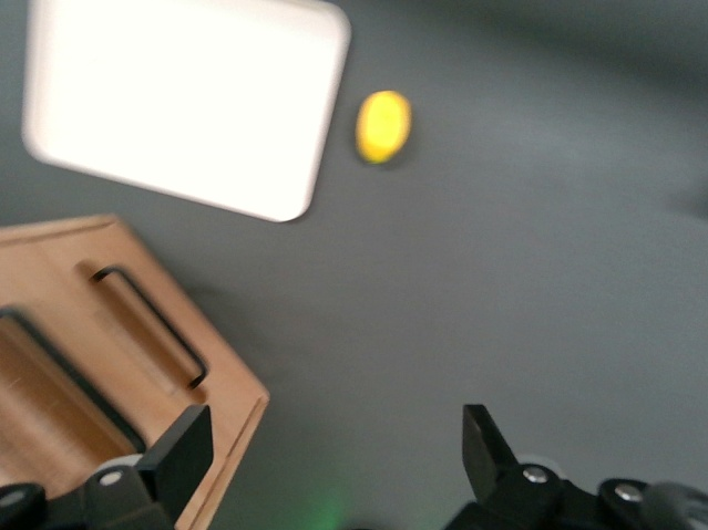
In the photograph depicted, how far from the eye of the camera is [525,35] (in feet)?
1.676

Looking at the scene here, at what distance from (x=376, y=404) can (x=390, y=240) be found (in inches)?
9.72

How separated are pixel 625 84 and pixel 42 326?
684 mm

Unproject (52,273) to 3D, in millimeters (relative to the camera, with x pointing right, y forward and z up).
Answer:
(-301, 427, -9)

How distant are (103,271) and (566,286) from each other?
578 millimetres

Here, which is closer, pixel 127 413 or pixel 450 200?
pixel 127 413

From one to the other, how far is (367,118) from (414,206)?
12.8cm

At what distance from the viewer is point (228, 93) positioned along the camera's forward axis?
1.784 ft

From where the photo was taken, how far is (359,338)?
1.999 ft

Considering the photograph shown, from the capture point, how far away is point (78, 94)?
0.556 m

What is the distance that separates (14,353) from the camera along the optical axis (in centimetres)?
32.9

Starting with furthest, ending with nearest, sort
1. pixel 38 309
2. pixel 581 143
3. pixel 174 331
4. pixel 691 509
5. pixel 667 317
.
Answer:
pixel 667 317, pixel 581 143, pixel 174 331, pixel 38 309, pixel 691 509

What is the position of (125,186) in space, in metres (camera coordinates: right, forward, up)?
(-0.310, 0.581, 0.107)

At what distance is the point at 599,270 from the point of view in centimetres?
56.8

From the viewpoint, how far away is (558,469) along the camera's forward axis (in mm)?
637

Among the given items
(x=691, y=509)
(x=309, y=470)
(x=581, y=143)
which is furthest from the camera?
(x=309, y=470)

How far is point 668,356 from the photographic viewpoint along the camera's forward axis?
1.931ft

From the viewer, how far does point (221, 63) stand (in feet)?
1.761

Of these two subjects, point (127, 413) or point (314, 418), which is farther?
point (314, 418)

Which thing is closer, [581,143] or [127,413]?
[127,413]

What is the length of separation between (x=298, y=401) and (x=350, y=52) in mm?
487

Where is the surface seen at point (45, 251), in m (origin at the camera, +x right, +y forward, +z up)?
(-0.317, 0.440, 0.014)

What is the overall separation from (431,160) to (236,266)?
0.300 meters
